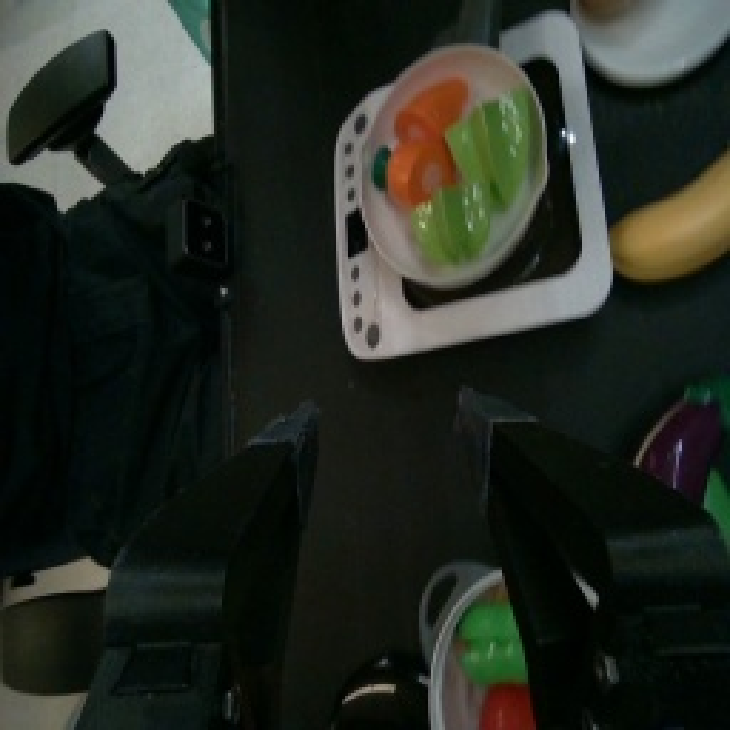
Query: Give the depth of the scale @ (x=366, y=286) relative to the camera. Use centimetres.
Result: Approximately 32.6 cm.
